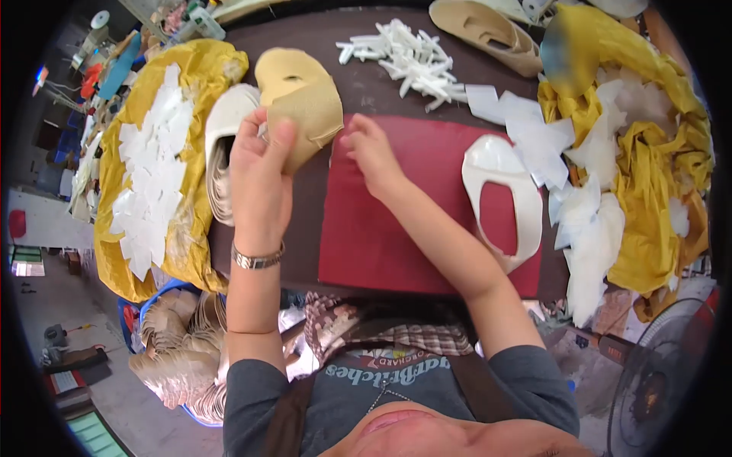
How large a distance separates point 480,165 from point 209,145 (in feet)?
1.65

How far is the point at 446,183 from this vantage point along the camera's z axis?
0.38m

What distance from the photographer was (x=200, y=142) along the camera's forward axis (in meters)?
0.40

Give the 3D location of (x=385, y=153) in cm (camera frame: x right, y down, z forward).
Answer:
(2.3, -9.1, 28.8)

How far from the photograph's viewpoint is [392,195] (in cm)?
29.4

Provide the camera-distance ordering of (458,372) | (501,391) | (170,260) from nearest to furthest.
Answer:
(501,391), (458,372), (170,260)

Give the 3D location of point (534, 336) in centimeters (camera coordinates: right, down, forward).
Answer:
(19.6, 13.0, 20.1)

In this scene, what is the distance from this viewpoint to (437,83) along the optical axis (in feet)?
1.16

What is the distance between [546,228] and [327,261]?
0.43 metres

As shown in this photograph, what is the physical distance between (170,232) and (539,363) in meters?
0.63

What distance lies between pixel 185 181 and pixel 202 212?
0.274ft

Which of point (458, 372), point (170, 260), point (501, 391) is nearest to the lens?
point (501, 391)

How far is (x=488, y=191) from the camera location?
1.188 ft

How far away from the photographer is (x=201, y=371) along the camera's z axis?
0.36m

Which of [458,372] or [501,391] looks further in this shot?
[458,372]

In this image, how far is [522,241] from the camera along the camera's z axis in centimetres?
34.2

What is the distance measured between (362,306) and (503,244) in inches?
11.62

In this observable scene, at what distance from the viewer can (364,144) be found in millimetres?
289

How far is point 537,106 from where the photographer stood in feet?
1.09

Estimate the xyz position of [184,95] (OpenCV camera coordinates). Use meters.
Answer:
(-0.449, -0.321, 0.377)

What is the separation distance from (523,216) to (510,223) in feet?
0.10

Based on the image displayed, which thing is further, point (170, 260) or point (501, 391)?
point (170, 260)
